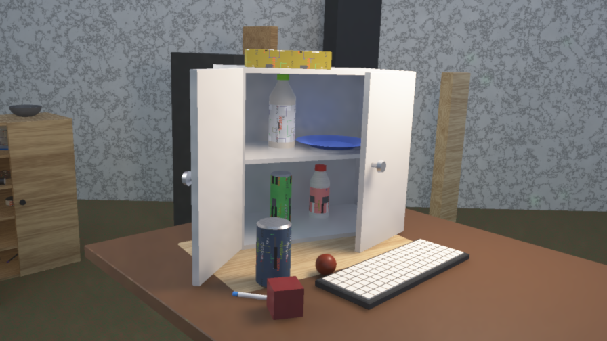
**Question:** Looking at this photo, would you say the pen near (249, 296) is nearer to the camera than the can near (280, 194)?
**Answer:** yep

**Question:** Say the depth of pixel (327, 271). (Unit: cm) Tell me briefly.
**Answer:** Close to 103.7 centimeters.

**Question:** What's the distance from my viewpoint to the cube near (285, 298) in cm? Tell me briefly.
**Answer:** About 86.9 centimeters from the camera.

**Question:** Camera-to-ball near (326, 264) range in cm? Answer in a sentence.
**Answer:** It's 103.5 centimeters away.

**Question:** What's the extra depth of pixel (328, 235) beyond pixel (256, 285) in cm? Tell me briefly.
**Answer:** Looks like 26.5 centimeters.

